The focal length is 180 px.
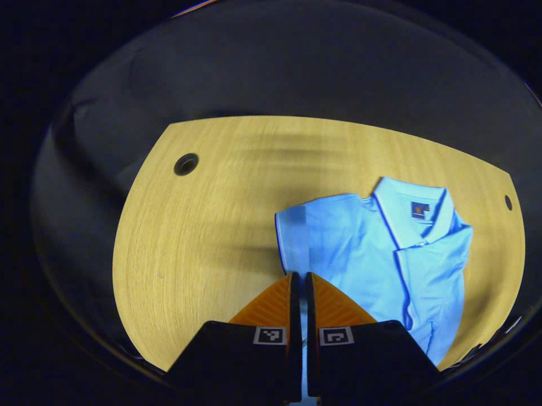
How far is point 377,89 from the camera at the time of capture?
8.51 inches

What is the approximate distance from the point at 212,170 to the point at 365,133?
12.27 inches

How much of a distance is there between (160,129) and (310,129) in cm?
42.5

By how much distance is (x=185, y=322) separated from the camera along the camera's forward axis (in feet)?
0.675

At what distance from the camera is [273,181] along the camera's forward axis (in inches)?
11.48

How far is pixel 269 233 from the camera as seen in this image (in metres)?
0.253

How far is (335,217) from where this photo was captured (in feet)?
0.799

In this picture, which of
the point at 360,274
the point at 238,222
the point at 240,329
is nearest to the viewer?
the point at 240,329

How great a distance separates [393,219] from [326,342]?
0.241 m

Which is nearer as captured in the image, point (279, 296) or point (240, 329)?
point (240, 329)

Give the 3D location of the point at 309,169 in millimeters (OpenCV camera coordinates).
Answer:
(64, -64, 293)

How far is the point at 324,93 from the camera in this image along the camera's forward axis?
0.877 feet

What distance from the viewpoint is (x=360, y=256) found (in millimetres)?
213

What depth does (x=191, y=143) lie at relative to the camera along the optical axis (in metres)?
0.360

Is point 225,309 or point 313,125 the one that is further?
point 313,125

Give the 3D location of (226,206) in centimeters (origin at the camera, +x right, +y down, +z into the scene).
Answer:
(-7.2, 0.6, 28.2)

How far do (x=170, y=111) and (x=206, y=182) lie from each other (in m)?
0.271

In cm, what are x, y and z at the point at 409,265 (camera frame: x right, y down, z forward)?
(18.5, 10.0, 18.0)

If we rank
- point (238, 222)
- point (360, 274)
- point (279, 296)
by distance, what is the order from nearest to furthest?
point (279, 296)
point (360, 274)
point (238, 222)

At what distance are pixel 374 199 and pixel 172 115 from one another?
0.508 metres

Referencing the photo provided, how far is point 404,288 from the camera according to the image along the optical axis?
17.1 centimetres

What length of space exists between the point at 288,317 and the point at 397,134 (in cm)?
42.2

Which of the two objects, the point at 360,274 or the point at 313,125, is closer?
the point at 360,274
